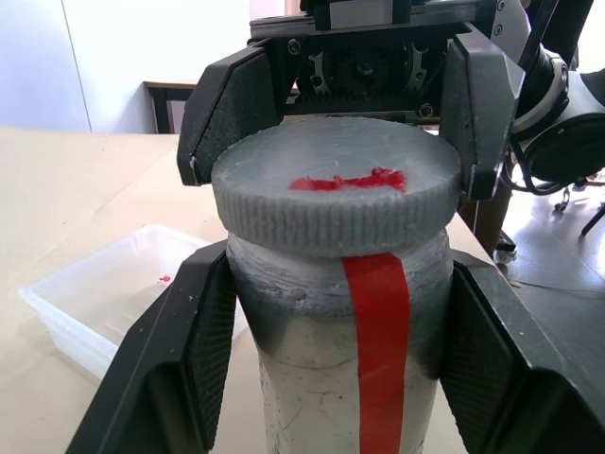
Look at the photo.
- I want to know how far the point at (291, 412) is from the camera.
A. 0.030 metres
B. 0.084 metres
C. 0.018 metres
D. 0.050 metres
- B
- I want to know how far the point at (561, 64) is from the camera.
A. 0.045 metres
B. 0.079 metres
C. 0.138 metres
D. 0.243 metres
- D
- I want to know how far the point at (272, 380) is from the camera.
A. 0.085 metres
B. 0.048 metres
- A
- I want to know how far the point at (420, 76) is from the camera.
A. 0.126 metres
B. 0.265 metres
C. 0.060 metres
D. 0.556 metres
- A
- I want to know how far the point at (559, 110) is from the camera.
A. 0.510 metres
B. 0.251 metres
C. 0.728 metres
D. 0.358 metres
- B
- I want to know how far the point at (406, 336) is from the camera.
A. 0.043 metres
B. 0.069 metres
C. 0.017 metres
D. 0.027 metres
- B
